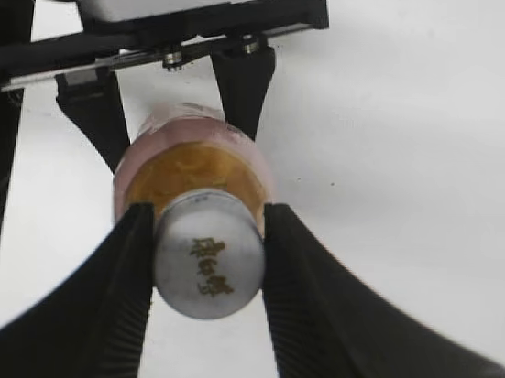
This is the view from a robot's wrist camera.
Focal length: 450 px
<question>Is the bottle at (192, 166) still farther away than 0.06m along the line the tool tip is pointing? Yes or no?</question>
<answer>no</answer>
